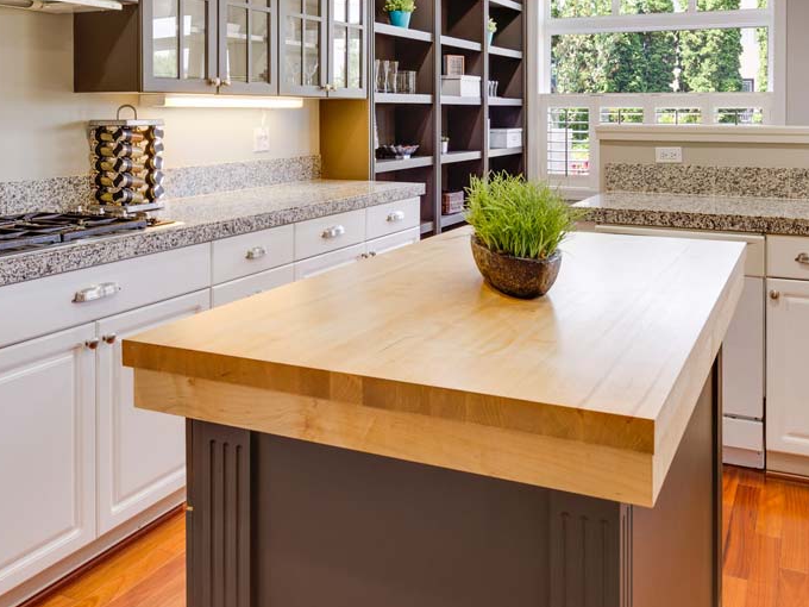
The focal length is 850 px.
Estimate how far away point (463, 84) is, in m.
5.11
